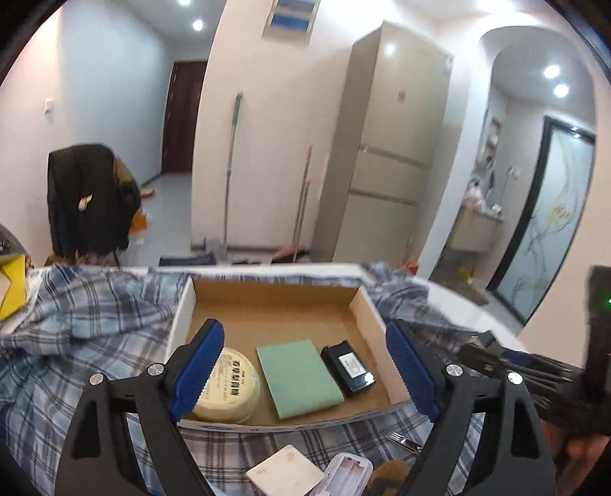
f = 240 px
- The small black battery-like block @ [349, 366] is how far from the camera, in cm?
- About 24.2 centimetres
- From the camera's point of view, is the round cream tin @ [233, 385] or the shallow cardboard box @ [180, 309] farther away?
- The shallow cardboard box
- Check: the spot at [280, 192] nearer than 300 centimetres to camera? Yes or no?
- Yes
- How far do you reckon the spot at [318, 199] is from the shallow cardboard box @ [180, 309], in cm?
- About 159.0 centimetres
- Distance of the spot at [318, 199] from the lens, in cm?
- About 172.3 centimetres
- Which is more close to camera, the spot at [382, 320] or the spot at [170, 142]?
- The spot at [382, 320]
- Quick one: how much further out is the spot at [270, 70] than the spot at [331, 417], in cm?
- About 97.3 centimetres
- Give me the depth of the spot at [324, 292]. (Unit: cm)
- About 33.1 centimetres
